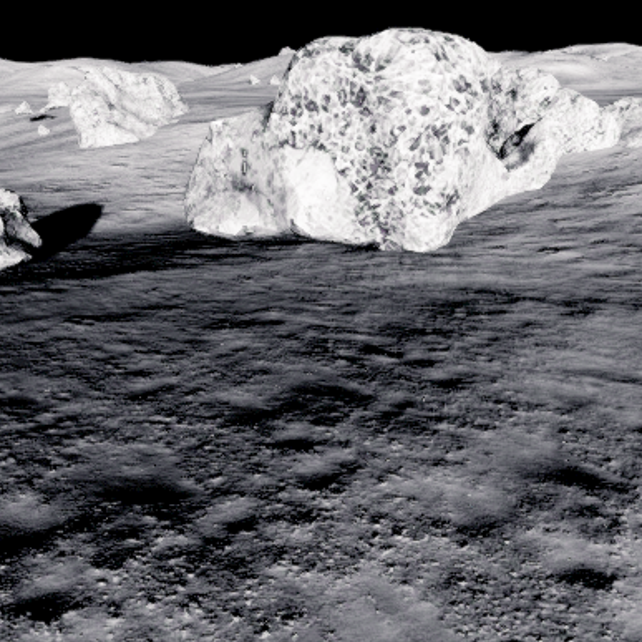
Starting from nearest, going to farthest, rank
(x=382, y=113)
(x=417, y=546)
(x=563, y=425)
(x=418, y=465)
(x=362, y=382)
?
(x=417, y=546), (x=418, y=465), (x=563, y=425), (x=362, y=382), (x=382, y=113)

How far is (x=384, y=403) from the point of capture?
950 cm

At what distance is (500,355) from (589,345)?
2.25 m

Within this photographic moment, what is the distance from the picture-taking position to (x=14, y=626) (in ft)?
15.5

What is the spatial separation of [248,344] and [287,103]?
38.9 feet

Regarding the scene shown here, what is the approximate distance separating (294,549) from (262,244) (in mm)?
19264

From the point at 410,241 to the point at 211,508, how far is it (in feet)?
50.9

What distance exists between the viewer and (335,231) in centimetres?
2057

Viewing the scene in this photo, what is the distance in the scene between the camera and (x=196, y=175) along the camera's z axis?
25.9 m

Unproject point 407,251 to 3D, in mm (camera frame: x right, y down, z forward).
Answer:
(3183, -2536, 20838)

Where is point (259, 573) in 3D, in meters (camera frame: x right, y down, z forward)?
(-0.69, 2.80, 5.57)

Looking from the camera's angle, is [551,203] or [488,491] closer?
[488,491]

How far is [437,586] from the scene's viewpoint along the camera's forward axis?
5.57 meters

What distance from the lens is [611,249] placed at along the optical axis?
20.0 meters

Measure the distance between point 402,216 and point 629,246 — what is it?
26.7 ft

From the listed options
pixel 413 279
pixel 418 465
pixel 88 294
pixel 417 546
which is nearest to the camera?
pixel 417 546

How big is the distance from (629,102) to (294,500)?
39975 millimetres

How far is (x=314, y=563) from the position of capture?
5767mm

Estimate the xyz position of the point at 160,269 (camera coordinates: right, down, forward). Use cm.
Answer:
(-595, -182, 1936)

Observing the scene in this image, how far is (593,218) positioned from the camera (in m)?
24.4

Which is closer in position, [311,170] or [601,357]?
[601,357]

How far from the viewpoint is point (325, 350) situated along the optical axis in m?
11.8

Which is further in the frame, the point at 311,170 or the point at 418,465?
the point at 311,170
